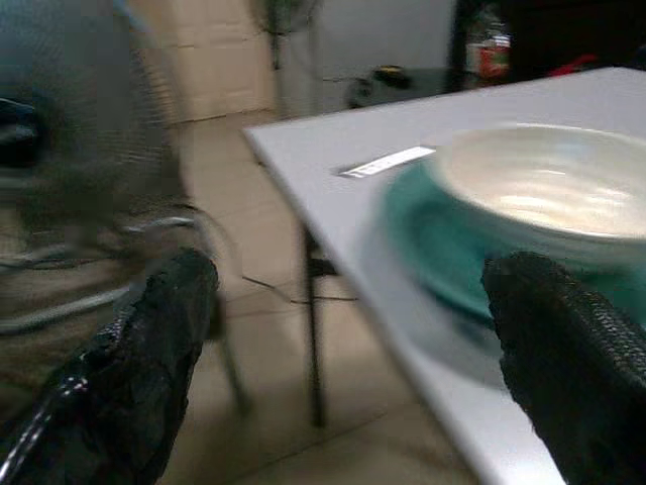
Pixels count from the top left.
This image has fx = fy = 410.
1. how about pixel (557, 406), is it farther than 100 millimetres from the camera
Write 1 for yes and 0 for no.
0
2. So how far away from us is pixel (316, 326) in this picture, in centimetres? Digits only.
70.7
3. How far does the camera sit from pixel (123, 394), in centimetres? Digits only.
6.3
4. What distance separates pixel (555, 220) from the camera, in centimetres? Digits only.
26.9
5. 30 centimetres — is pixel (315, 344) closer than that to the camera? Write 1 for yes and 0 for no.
0
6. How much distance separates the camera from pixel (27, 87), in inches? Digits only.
21.4
